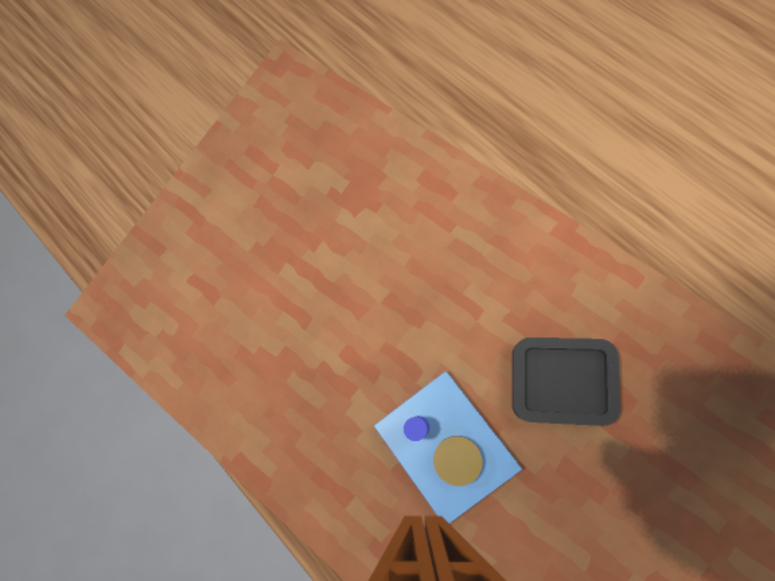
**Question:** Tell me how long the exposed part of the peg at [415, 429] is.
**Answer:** Approx. 3.0 centimeters.

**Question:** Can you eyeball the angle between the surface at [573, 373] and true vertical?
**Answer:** Approx. 90 degrees.

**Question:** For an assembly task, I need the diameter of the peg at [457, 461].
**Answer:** Approx. 3.9 centimeters.

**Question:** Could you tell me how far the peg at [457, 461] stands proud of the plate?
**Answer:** Approx. 0.9 centimeters.

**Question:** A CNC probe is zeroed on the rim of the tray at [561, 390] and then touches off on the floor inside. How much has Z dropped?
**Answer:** Approx. 0.9 centimeters.

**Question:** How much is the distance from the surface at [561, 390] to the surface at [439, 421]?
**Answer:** Approx. 10.3 centimeters.

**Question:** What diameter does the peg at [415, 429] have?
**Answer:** Approx. 1.9 centimeters.

